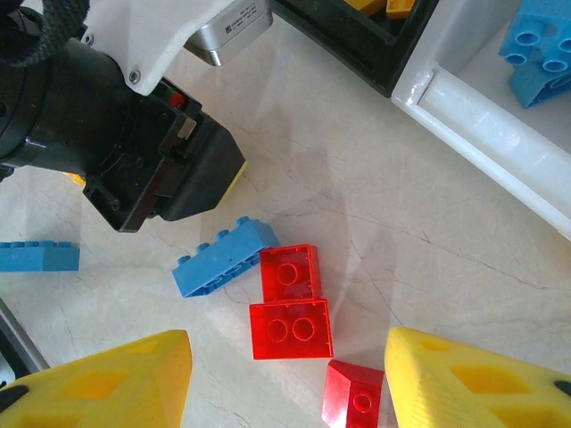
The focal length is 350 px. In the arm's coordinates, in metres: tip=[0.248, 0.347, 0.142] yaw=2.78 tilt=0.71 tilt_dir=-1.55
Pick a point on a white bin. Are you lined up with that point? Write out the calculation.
White bin: pixel (452, 86)
Spot straight below the gripper: (350, 310)
Error right in the image: about 0.061 m
Error up in the image: about 0.109 m
Image right, in the arm's axes = (cos(yaw), sin(yaw)) = (cos(2.78), sin(2.78)) = (-0.935, 0.354)
Image up, in the arm's axes = (-sin(yaw), cos(yaw)) = (-0.354, -0.935)
Move = error right * image right + error up * image up = 0.061 * (-0.935, 0.354) + 0.109 * (-0.354, -0.935) = (-0.096, -0.080) m
Goal = tip + move = (0.248, 0.347) + (-0.096, -0.080) = (0.152, 0.267) m
Length of the move = sqrt((-0.096)^2 + (-0.080)^2) = 0.125 m
Lined up (within 0.02 m)? 0.125 >= 0.02, so no
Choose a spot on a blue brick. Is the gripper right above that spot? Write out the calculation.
Blue brick: pixel (219, 262)
Spot straight below the gripper: (350, 310)
Error right in the image: about -0.073 m
Error up in the image: about 0.029 m
Image right, in the arm's axes = (cos(yaw), sin(yaw)) = (cos(2.78), sin(2.78)) = (-0.935, 0.354)
Image up, in the arm's axes = (-sin(yaw), cos(yaw)) = (-0.354, -0.935)
Move = error right * image right + error up * image up = -0.073 * (-0.935, 0.354) + 0.029 * (-0.354, -0.935) = (0.058, -0.053) m
Goal = tip + move = (0.248, 0.347) + (0.058, -0.053) = (0.306, 0.294) m
Length of the move = sqrt(0.058^2 + (-0.053)^2) = 0.079 m
Lined up (within 0.02 m)? 0.079 >= 0.02, so no
